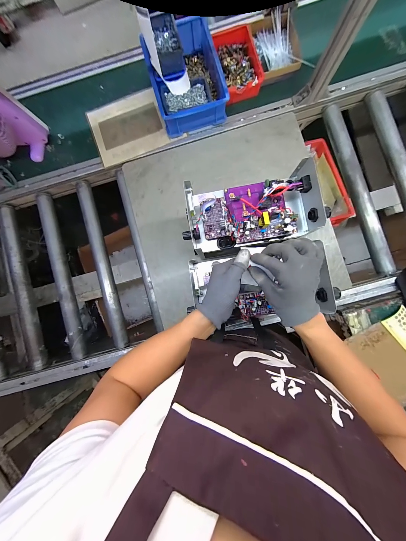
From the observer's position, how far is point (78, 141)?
2.199ft

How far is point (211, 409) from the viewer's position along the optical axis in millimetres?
183

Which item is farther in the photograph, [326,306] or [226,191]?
[226,191]

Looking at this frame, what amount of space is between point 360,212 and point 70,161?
0.99 m

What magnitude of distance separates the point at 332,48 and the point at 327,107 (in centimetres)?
19.2

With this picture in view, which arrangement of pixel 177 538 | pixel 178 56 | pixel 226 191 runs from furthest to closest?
pixel 178 56
pixel 226 191
pixel 177 538

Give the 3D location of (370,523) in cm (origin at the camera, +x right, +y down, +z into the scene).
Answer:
(11.5, 17.4, 13.2)

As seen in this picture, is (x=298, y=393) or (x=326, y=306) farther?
(x=326, y=306)

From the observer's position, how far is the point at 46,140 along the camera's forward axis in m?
0.66

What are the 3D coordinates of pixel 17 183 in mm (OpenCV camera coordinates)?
(-650, -303, 670)

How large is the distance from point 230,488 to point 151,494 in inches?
2.22

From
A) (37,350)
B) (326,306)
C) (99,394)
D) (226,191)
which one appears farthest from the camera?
(37,350)

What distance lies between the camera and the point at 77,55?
0.74 m

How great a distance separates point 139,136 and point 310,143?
0.71m

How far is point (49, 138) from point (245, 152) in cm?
67.0

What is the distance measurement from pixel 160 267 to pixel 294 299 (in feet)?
1.47

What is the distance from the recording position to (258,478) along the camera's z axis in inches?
5.36

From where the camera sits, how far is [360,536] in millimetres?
123

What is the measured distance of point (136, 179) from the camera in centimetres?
63.8

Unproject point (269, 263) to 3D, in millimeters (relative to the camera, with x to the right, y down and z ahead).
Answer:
(100, -10, 289)

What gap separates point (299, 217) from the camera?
47.5cm

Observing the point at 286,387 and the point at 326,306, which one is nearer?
the point at 286,387

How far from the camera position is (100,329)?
0.97m
